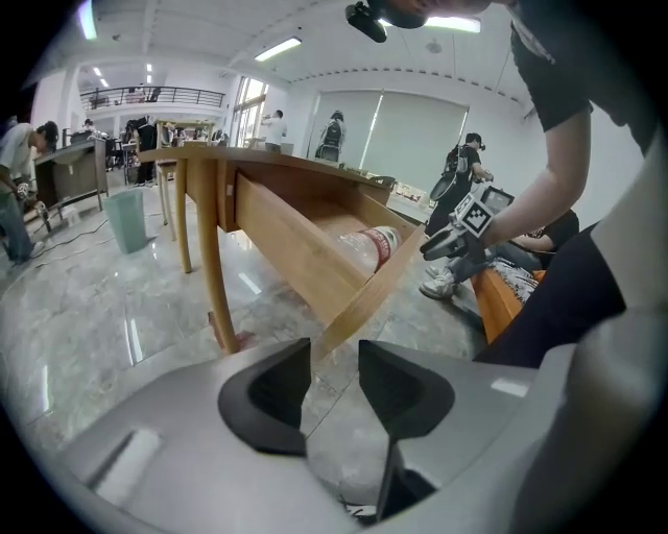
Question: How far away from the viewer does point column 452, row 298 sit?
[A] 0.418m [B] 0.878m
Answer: B

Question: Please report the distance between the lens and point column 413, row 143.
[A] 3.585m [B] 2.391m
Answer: B

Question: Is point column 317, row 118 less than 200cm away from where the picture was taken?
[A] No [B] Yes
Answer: A

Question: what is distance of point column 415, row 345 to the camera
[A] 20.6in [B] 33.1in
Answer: A

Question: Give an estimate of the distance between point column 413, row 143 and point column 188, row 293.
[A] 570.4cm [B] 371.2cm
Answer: B

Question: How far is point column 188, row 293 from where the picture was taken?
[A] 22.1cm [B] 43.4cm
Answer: B

